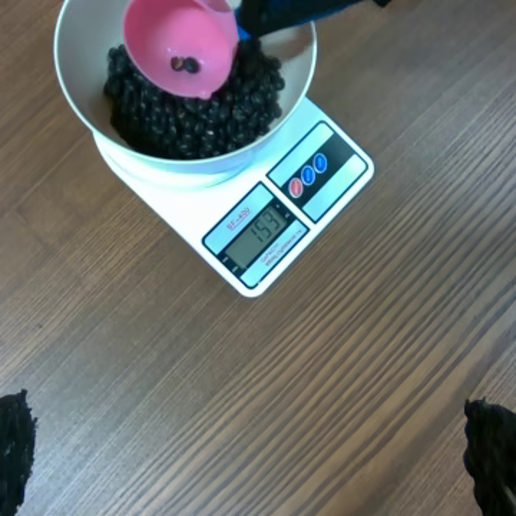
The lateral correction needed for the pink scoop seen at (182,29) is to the left.
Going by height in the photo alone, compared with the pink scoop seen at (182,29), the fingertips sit lower.
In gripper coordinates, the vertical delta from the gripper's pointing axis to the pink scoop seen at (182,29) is 74 mm up.
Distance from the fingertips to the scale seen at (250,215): 274 mm.
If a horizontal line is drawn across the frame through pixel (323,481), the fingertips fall above it.
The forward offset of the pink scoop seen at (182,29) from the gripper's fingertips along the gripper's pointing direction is 252 mm.
